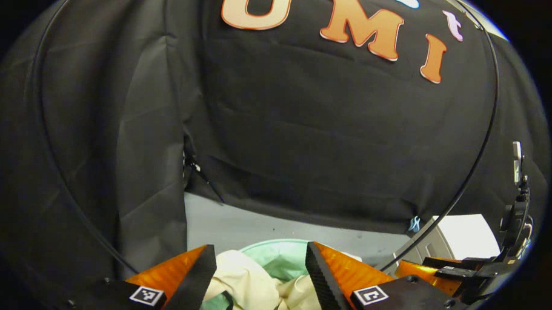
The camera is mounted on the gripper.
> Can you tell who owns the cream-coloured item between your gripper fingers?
No, I can't tell who owns it from the photo.
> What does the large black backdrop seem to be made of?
Fabric
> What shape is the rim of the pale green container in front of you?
The rim looks rounded.
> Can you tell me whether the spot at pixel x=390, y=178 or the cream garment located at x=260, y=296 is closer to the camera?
the cream garment located at x=260, y=296
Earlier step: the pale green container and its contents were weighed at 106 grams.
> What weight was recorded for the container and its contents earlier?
The recorded weight was 106 grams.
